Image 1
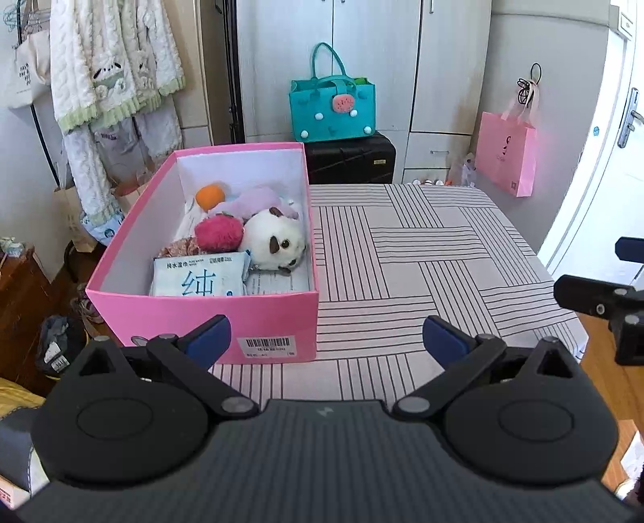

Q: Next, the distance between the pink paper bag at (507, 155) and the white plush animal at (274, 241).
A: 39 in
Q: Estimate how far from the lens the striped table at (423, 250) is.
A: 16 in
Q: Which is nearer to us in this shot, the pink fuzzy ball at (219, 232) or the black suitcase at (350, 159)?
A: The pink fuzzy ball
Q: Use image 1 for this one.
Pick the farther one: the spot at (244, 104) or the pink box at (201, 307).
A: The spot at (244, 104)
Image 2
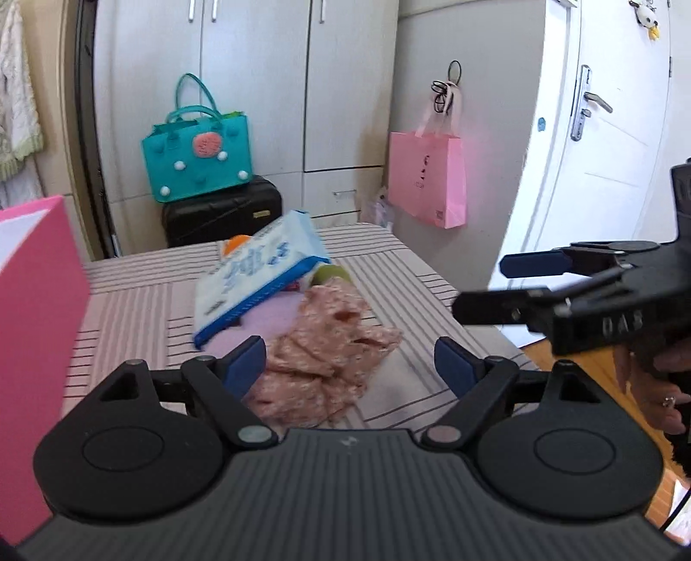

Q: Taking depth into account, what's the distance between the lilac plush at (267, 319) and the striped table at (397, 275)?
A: 7 in
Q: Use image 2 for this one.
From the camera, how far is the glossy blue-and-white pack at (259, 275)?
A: 9 in
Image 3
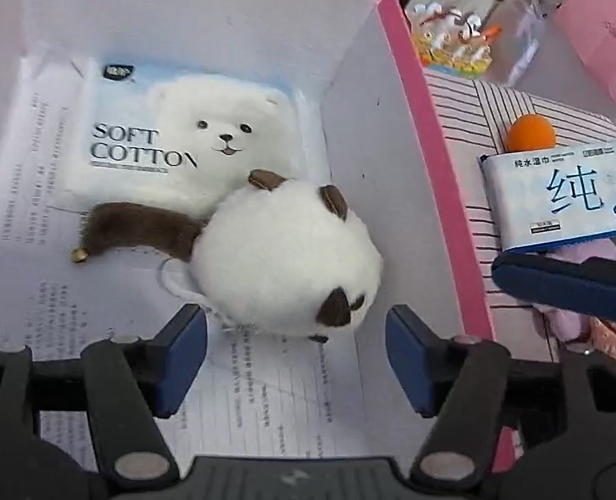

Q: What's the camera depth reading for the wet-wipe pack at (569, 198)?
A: 13 in
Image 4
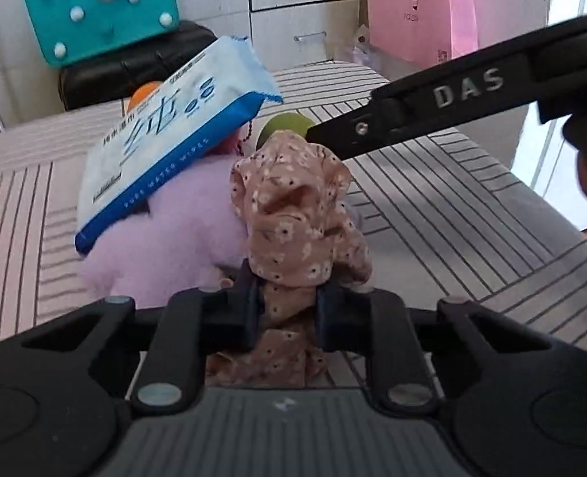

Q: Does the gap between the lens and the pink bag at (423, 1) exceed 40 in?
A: No
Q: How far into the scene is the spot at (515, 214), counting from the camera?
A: 9 in
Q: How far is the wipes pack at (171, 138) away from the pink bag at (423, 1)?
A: 31 in
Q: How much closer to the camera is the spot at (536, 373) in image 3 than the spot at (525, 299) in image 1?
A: 10 in
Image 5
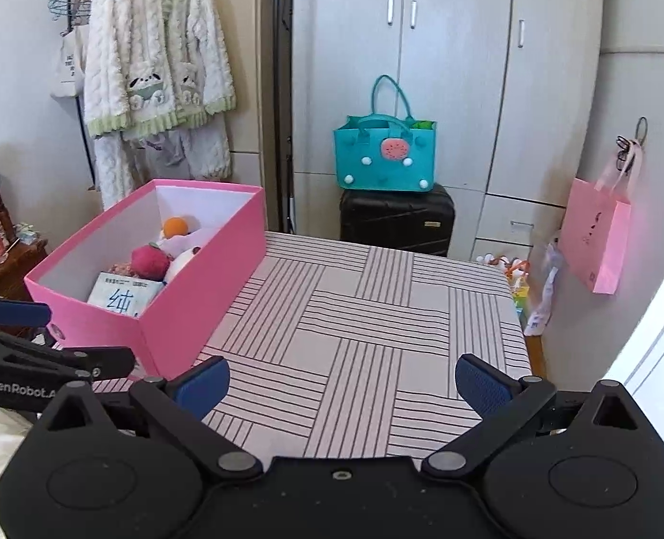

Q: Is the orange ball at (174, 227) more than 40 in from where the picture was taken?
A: No
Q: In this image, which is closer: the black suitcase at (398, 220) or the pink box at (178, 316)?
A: The pink box
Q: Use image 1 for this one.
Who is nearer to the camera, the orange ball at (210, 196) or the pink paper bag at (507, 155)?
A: The orange ball
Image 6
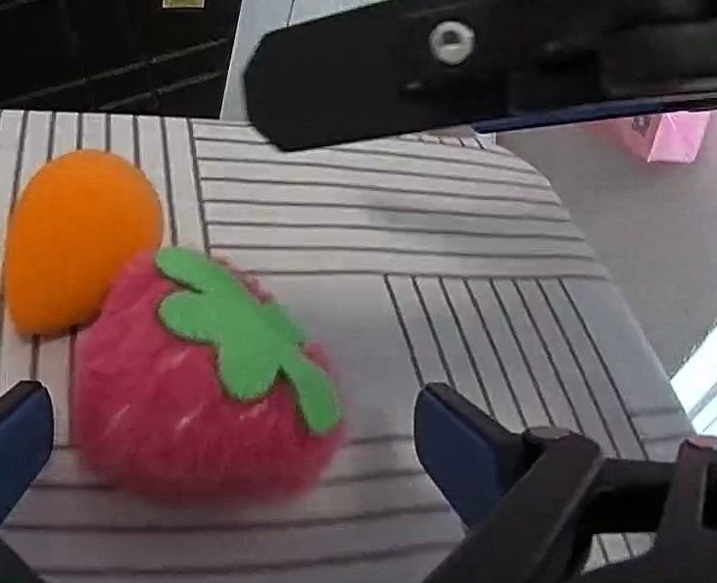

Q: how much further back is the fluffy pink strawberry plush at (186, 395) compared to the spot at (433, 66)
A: 2 in
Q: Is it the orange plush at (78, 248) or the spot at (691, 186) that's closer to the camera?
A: The orange plush at (78, 248)
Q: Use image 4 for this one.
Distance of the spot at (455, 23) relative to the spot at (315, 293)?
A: 31 in
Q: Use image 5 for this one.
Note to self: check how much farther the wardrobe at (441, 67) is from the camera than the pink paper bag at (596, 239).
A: 7 in
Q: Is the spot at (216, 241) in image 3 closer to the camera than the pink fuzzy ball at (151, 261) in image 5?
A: Yes
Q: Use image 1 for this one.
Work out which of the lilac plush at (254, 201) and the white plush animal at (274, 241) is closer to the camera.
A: The white plush animal
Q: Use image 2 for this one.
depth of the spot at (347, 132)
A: 44 in
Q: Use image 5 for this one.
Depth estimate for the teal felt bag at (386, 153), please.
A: 38 in
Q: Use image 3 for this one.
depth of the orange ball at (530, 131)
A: 15 in
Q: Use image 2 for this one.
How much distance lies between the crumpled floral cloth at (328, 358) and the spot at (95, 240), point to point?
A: 51 in
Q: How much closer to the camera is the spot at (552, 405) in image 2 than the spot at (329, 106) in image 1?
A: 34 in
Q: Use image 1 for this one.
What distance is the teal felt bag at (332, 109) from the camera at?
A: 36 in
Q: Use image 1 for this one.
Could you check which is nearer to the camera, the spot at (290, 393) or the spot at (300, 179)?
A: The spot at (290, 393)
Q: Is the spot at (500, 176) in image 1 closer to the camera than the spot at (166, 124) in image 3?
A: No
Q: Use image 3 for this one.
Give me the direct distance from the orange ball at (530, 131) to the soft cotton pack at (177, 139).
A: 11 in
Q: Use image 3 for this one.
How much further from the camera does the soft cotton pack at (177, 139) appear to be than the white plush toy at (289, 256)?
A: 2 in
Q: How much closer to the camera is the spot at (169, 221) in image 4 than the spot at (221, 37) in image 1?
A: 35 in
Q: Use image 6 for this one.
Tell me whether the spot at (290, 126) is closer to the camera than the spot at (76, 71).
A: Yes
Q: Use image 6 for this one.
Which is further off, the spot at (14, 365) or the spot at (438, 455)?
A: The spot at (14, 365)
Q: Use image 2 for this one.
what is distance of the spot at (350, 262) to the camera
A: 14 in
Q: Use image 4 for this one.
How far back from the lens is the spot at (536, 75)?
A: 4 in
